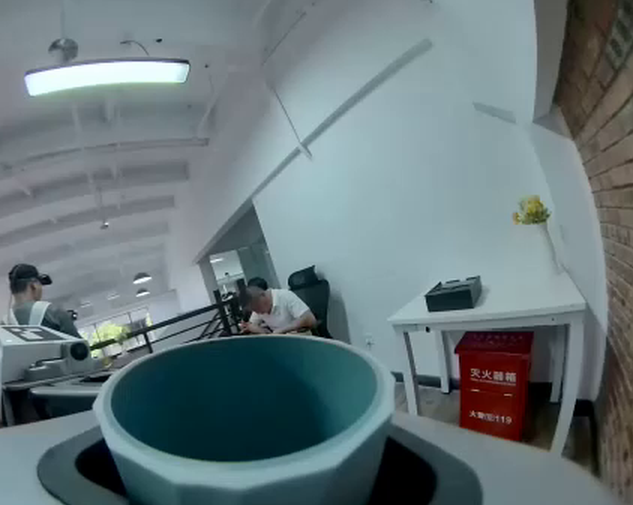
I want to know how far the point at (210, 201) is from the camera. [metres]
Depth: 3.29 meters.

Say the depth of the point at (126, 125). [metres]
That's 1.91 meters.

Which is nearer in depth, the point at (108, 213) or the point at (272, 174)?
That's the point at (272, 174).

I'm wondering how far the point at (140, 179) is from the point at (108, 213). [metres]
About 1.35 meters.

Give me the depth of the point at (140, 179). [metres]
Approximately 2.98 meters.

Please report the distance between the lens and the point at (360, 164). [metres]
1.65 meters, roughly.

Can you measure the point at (126, 125) to the point at (210, 201) (metres)?
Straight line: 1.64 meters.

Tell me how far into the scene the point at (330, 310) sits, measured from the camera. [metres]
It's about 2.20 meters away.

